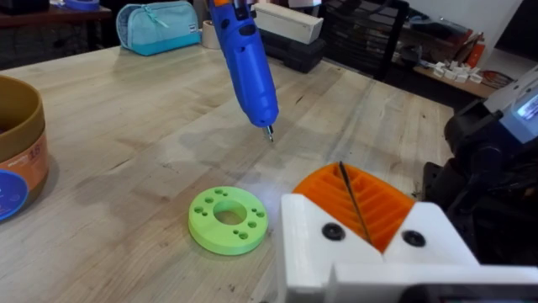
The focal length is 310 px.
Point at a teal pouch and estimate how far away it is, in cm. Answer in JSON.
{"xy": [158, 24], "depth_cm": 67.4}
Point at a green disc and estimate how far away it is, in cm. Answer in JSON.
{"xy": [227, 218], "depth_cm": 35.0}
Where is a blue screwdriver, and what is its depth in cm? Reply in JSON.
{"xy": [245, 62], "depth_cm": 30.9}
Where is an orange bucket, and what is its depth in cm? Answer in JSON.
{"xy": [18, 151], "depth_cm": 26.8}
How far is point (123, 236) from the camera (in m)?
0.30
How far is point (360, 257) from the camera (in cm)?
10.0
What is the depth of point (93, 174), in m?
0.36
